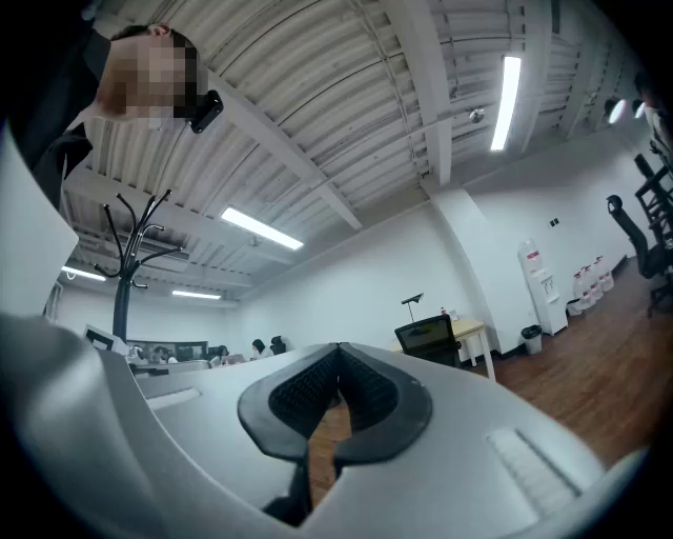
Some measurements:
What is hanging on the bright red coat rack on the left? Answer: The coat rack is black rather than red, and nothing appears to be hanging on it.
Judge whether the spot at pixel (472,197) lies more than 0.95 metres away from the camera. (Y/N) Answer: Y
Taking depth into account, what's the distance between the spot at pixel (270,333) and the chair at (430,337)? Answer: roughly 3.82 metres
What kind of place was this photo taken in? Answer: It was taken indoors in what looks like an office or workspace with white walls.
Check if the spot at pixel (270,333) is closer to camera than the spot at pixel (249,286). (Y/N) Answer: Y
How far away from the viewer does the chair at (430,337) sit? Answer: roughly 1.21 metres
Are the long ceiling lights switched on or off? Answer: The long ceiling lights are switched on.
